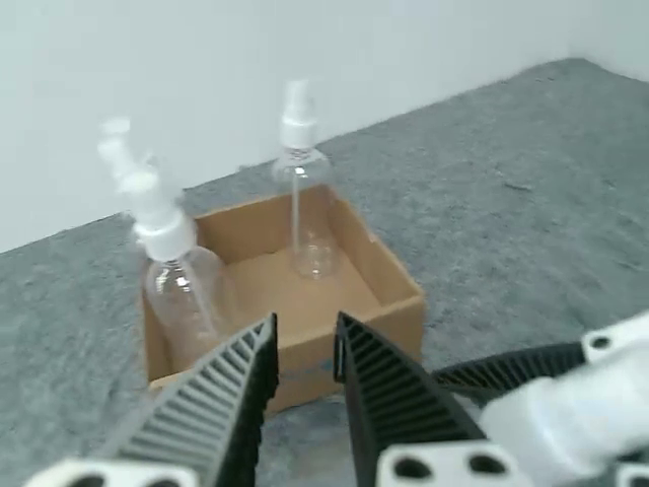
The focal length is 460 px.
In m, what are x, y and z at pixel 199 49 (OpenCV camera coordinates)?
(-0.123, -0.196, 0.457)

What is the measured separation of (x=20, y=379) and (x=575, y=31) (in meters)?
0.793

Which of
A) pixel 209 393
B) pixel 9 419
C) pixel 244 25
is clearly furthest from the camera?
pixel 244 25

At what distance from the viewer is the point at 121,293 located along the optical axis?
1.354 ft

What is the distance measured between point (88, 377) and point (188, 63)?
0.307 metres

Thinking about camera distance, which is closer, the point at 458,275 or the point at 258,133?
the point at 458,275

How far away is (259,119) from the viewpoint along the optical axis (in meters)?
0.531

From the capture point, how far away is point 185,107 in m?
0.484

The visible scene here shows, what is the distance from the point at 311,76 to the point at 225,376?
487 mm

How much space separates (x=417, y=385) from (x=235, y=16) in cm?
45.7

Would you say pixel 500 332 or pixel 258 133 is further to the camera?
pixel 258 133

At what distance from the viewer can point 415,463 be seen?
69mm

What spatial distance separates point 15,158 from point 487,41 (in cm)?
57.2

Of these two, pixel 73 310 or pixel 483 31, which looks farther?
pixel 483 31

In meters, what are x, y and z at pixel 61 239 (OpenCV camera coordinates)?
(-0.278, -0.007, 0.488)

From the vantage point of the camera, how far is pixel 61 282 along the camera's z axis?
17.20 inches

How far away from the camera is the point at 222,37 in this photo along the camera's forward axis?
460 mm

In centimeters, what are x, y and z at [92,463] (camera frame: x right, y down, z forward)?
(-3.7, 3.5, 7.4)

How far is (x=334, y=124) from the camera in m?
0.580

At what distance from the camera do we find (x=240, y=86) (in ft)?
1.639

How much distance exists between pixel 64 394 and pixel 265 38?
1.248 feet

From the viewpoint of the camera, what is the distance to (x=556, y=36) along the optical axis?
2.141ft

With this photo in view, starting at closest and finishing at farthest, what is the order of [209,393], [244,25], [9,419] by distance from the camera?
[209,393] → [9,419] → [244,25]
